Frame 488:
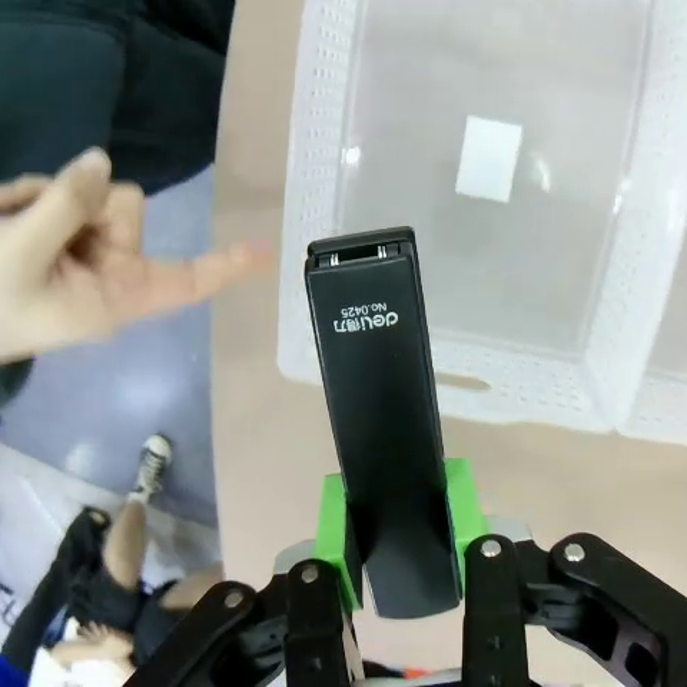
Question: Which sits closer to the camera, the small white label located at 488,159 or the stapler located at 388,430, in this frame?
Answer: Weighing the small white label located at 488,159 against the stapler located at 388,430 for camera distance, the nearer is the stapler.

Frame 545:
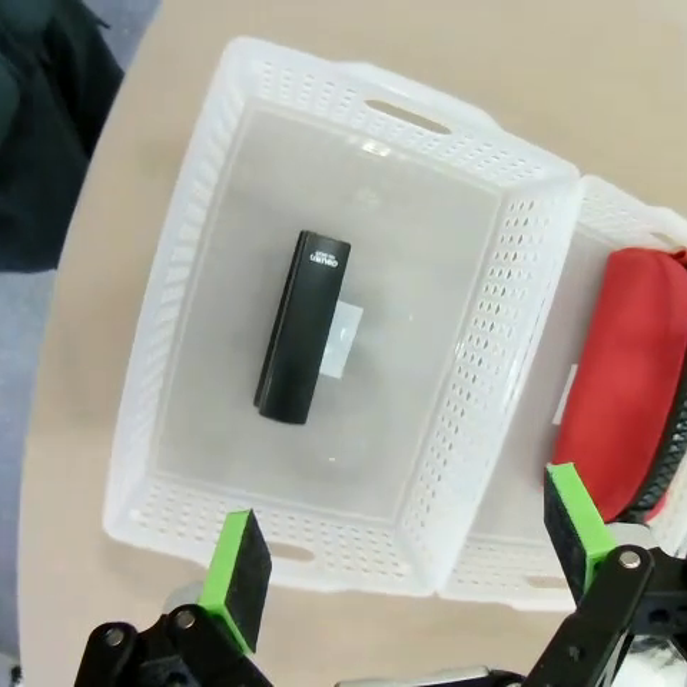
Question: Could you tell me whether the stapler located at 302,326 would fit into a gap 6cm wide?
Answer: yes

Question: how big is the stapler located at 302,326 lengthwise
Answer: Measured end to end, the stapler located at 302,326 is approximately 10.8cm.

